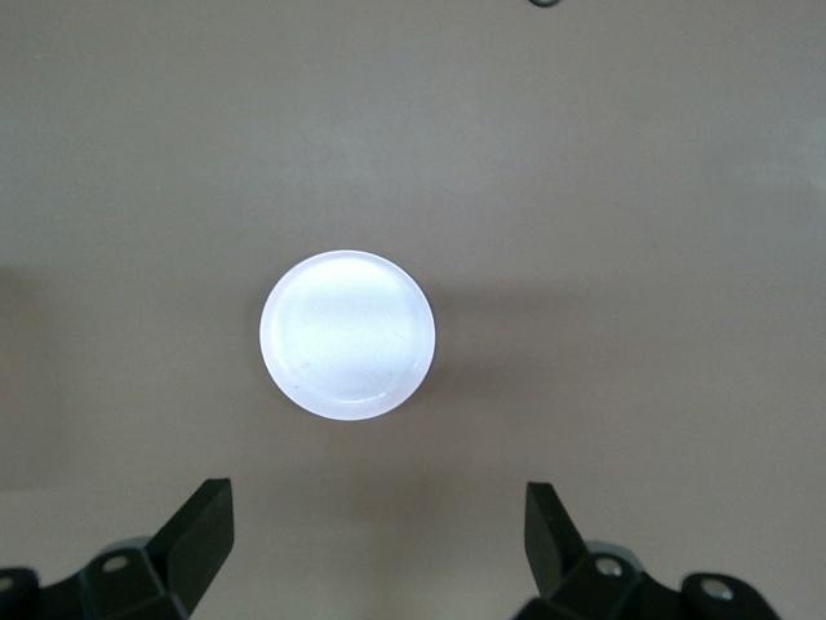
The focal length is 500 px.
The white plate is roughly 0.186 meters across.
